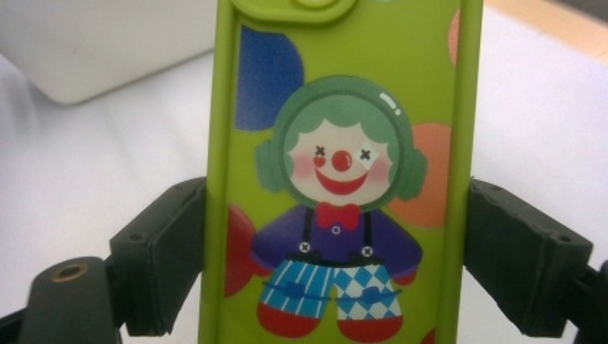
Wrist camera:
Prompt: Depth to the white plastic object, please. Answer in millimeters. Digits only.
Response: 231

